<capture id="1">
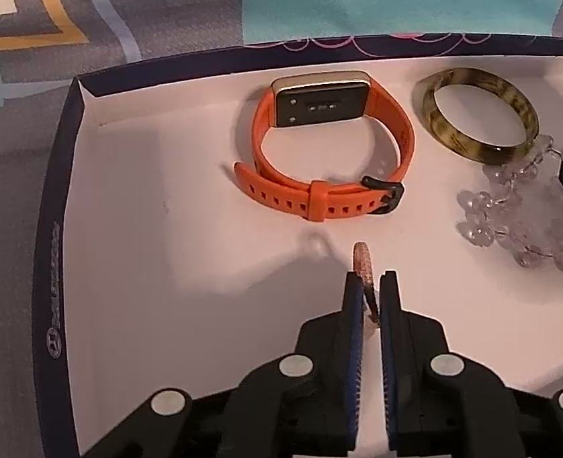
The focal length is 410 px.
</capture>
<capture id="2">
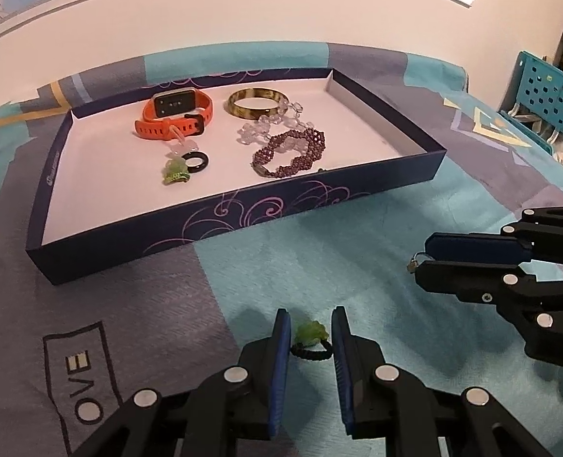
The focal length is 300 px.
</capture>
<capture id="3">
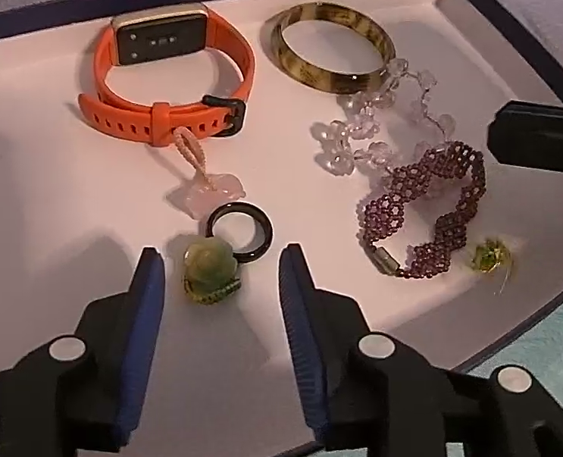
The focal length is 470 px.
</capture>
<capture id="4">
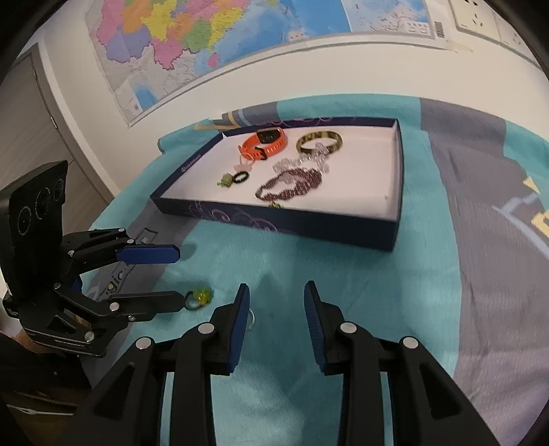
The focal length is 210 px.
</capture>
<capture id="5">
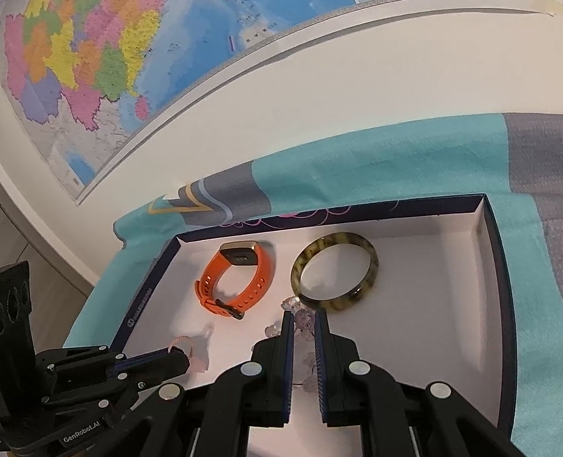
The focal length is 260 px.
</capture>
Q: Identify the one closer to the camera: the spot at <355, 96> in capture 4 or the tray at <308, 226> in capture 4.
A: The tray at <308, 226> in capture 4
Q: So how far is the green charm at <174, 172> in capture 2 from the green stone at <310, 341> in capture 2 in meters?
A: 0.139 m
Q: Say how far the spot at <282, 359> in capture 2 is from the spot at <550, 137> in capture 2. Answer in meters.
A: 0.952 m
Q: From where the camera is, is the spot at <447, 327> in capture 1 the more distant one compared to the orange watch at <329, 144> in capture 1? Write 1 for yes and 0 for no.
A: 0
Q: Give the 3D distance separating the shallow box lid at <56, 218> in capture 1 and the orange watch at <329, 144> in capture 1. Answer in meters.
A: 0.116 m
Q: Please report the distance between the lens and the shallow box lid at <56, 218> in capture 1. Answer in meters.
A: 0.135 m
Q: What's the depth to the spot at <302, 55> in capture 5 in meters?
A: 0.194 m
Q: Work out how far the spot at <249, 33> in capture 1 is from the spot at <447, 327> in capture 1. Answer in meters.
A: 0.201 m
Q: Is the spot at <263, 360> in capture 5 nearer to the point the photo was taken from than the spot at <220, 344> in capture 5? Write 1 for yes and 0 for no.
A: 1
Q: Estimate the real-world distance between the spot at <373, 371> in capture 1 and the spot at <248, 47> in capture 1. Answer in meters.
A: 0.139 m
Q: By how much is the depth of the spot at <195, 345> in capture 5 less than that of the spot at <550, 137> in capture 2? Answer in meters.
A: 0.372 m
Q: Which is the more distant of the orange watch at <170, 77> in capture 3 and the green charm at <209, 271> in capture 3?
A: The orange watch
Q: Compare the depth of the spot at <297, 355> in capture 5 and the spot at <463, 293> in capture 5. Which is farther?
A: The spot at <297, 355> in capture 5
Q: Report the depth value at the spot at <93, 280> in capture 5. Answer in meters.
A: 1.173 m
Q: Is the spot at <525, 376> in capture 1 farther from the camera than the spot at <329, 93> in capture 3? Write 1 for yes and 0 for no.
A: 0
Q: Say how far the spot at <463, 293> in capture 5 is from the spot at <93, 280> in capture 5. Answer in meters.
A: 1.582 m
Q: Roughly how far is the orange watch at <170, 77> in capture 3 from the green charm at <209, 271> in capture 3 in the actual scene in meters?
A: 0.093 m
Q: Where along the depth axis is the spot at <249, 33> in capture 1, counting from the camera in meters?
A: 0.235 m
